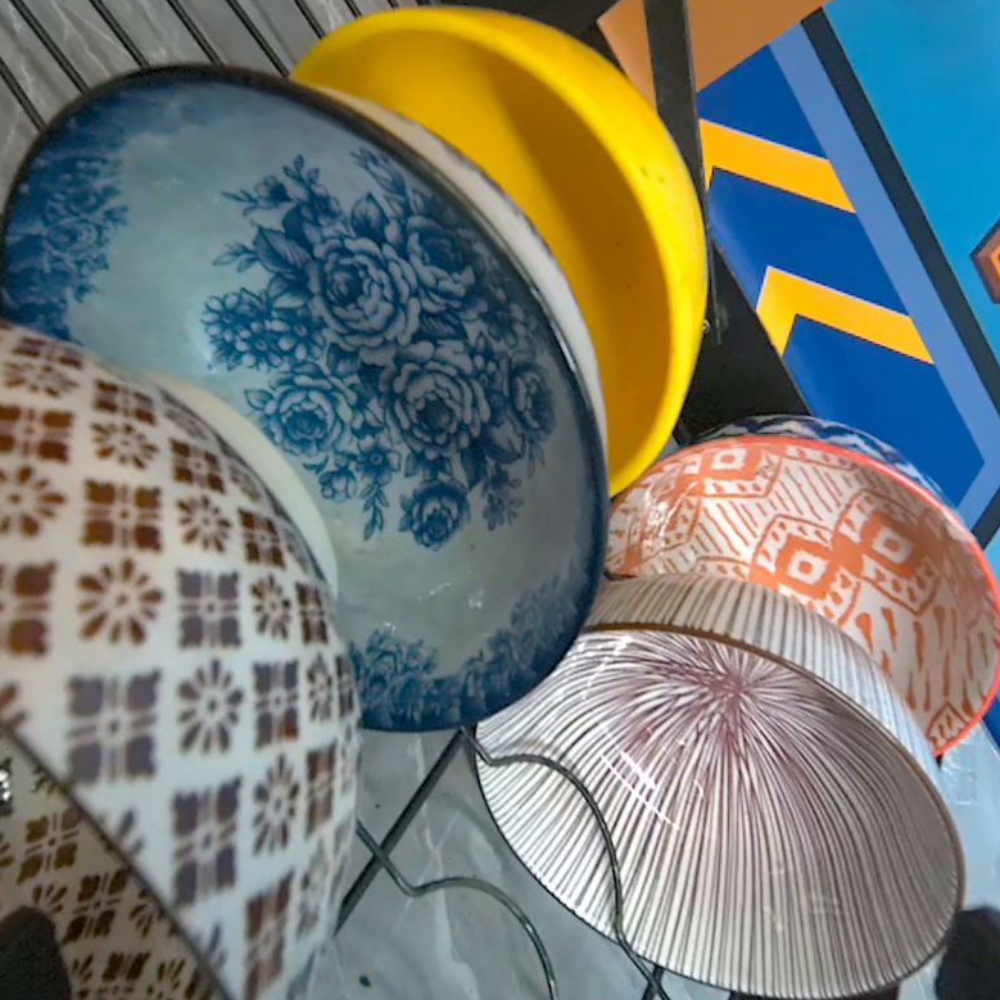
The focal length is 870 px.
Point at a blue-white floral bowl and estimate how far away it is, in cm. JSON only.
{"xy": [235, 239], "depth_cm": 17.4}
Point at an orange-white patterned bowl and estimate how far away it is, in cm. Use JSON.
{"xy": [774, 511], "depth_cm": 29.1}
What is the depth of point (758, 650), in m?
0.17
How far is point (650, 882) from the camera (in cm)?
24.2
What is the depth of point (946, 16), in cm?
34.5
